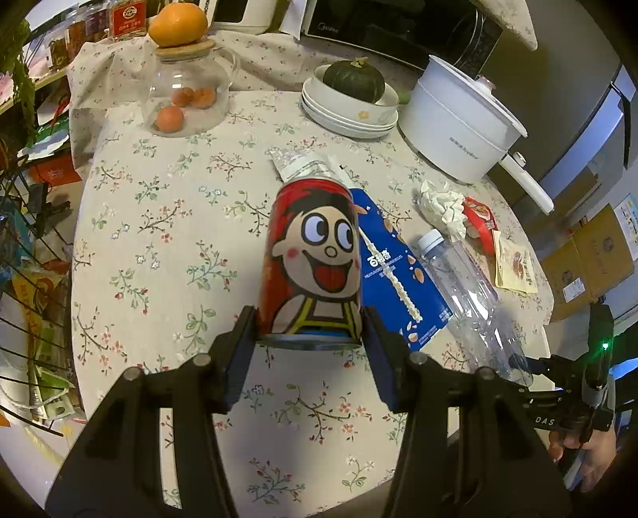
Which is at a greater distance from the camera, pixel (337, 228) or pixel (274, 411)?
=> Pixel (274, 411)
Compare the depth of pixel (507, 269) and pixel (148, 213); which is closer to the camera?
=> Pixel (148, 213)
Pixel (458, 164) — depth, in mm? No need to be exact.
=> 352 millimetres
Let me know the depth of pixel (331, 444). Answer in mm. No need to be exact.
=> 155 millimetres
